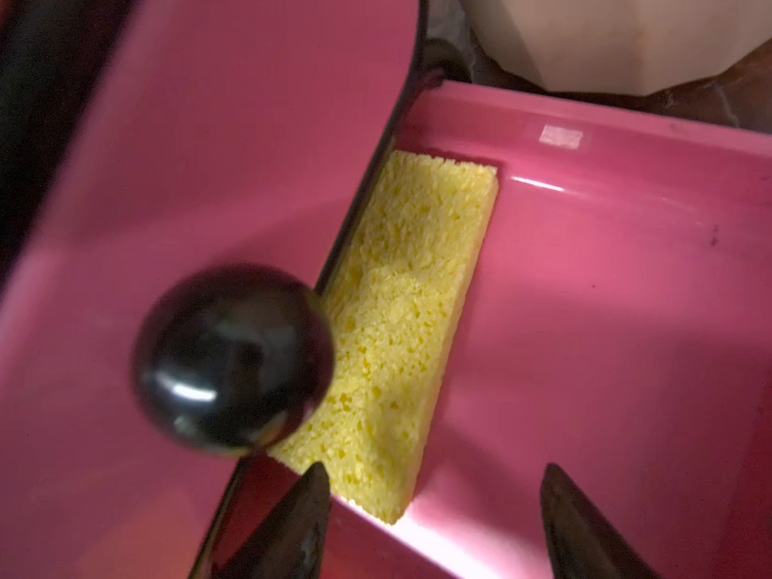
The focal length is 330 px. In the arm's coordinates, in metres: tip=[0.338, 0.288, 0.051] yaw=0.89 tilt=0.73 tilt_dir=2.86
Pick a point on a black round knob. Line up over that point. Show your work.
Black round knob: at (232, 358)
Spot straight below the gripper: (458, 453)
Gap right in the picture ≈ -0.009 m
Gap up in the picture ≈ 0.031 m
Picture right, in the arm's axes = (cos(yaw), sin(yaw)) = (cos(0.89), sin(0.89)) = (0.629, 0.777)
Picture up, in the arm's axes = (-sin(yaw), cos(yaw)) = (-0.777, 0.629)
Move = gap right · picture right + gap up · picture up = -0.009 · (0.629, 0.777) + 0.031 · (-0.777, 0.629) = (-0.030, 0.013) m
Target = tip + move = (0.338, 0.288) + (-0.030, 0.013) = (0.308, 0.301) m
Length of the move = √((-0.030)² + 0.013²) = 0.033 m
Already lined up (within 0.02 m)? 0.033 ≥ 0.02, so no
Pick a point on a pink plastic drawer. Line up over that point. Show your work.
Pink plastic drawer: at (655, 310)
Spot straight below the gripper: (458, 453)
Gap right in the picture ≈ 0.069 m
Gap up in the picture ≈ 0.047 m
Picture right, in the arm's axes = (cos(yaw), sin(yaw)) = (cos(0.89), sin(0.89)) = (0.629, 0.777)
Picture up, in the arm's axes = (-sin(yaw), cos(yaw)) = (-0.777, 0.629)
Move = gap right · picture right + gap up · picture up = 0.069 · (0.629, 0.777) + 0.047 · (-0.777, 0.629) = (0.007, 0.083) m
Target = tip + move = (0.338, 0.288) + (0.007, 0.083) = (0.345, 0.371) m
Length of the move = √(0.007² + 0.083²) = 0.083 m
Already lined up (within 0.02 m)? 0.083 ≥ 0.02, so no
